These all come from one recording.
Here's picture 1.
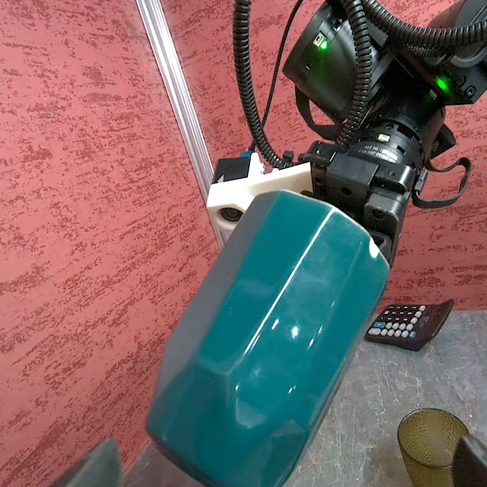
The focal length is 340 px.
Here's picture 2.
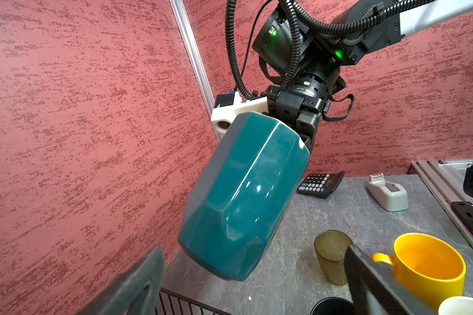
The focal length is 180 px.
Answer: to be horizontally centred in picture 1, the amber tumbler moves left.
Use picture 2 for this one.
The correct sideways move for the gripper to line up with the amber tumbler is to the right.
